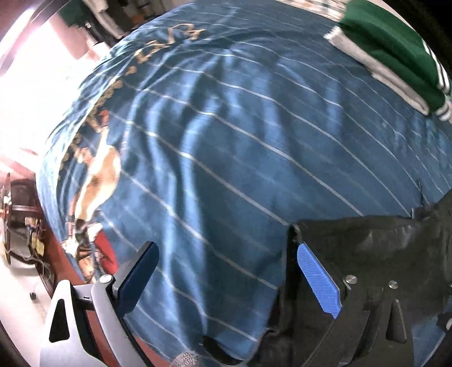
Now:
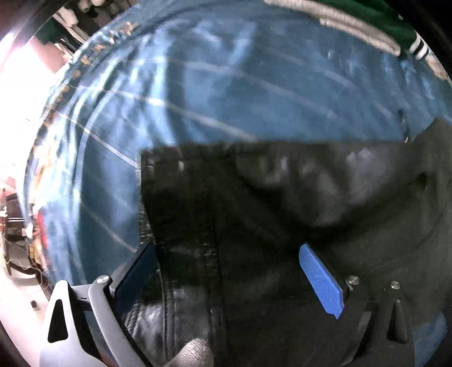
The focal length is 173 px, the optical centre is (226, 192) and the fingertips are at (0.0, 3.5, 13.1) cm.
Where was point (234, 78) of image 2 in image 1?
[335, 148]
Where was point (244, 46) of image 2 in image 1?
[336, 111]
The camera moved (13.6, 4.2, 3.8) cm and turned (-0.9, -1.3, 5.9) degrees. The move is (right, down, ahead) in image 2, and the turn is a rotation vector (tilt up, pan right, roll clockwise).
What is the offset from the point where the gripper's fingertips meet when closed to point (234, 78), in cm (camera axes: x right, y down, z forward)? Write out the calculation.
Same point in image 1: (335, 148)
Lens distortion: too large to triangulate
Depth ≈ 15.2 cm
Right of the camera ≈ 0.8 cm
Down from the camera ≈ -12.0 cm
Offset = (right, down, depth) - fingertips = (0.8, -12.0, 15.2) - (0.0, 3.5, 13.1) = (0.8, -15.5, 2.1) cm
Would the fingertips close on that exact spot? no
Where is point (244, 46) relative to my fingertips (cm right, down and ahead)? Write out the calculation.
Same point in image 1: (336, 111)
Lens distortion: too large to triangulate
Depth ≈ 16.2 cm
Right of the camera ≈ 2.2 cm
Down from the camera ≈ -18.7 cm
Offset = (right, down, depth) - fingertips = (2.2, -18.7, 16.2) - (0.0, 3.5, 13.1) = (2.2, -22.2, 3.1) cm
Would the fingertips close on that exact spot? no
